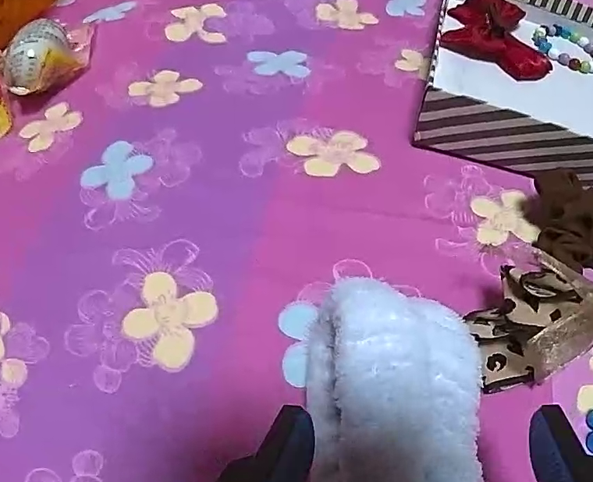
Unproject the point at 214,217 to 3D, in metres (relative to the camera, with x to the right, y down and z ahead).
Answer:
(-0.037, -0.011, 0.210)

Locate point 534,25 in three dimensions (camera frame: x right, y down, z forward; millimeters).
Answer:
(193, -196, 353)

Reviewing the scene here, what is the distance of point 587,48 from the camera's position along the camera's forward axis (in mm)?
334

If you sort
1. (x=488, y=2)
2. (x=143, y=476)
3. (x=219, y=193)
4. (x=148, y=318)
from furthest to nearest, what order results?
(x=488, y=2), (x=219, y=193), (x=148, y=318), (x=143, y=476)

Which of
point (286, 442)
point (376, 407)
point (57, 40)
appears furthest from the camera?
point (57, 40)

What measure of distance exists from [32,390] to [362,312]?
132 millimetres

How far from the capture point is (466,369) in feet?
0.40

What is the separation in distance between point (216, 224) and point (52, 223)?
83 millimetres

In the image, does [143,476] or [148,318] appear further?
[148,318]

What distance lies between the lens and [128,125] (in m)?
0.25

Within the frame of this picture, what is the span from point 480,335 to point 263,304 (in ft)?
0.27

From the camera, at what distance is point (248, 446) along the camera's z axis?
0.15 m

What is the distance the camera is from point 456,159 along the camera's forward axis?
0.778ft

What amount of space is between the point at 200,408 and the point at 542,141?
19.4 centimetres

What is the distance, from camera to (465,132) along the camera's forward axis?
223 mm

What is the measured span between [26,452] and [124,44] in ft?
0.86

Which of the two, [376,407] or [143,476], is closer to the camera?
[376,407]

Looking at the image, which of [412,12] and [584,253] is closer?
[584,253]

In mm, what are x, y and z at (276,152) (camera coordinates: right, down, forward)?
(-11, -44, 237)

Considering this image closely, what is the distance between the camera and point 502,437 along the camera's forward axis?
148 millimetres

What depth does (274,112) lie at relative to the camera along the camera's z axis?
257 mm

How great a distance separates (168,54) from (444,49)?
0.19 metres

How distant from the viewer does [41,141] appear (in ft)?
0.81
